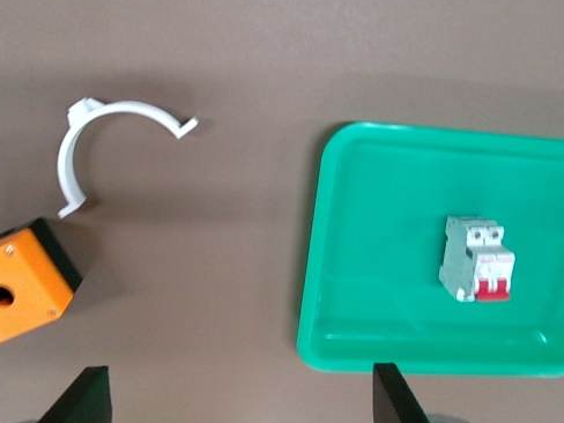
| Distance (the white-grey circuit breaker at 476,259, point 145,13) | 0.357 m |
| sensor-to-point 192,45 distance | 0.378 m |
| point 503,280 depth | 0.411 m |
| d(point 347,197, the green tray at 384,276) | 0.100 m |
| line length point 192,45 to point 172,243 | 0.186 m |
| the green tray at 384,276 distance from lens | 0.475 m |
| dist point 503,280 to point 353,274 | 0.141 m |
